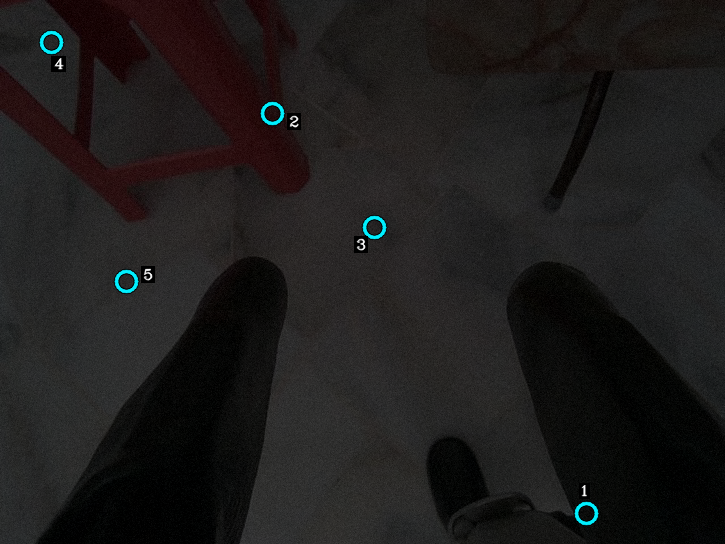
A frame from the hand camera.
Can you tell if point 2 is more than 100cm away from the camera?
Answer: no
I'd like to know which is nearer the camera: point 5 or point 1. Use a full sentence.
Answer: The nearer to the camera, of point 5 and point 1, is point 1.
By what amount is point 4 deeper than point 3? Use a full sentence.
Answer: The offset in depth of point 4 relative to point 3 is 20.6cm.
